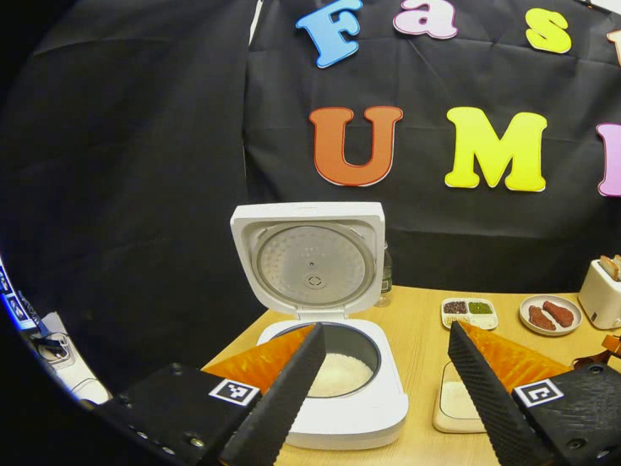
1. How far back from the lens is pixel (x=556, y=292)?
around 24 inches
2. From where this photo was taken, how far away is pixel (x=585, y=57)?
around 13 inches
3. Which has the larger depth value, pixel (x=235, y=251) or pixel (x=296, y=262)?
pixel (x=235, y=251)
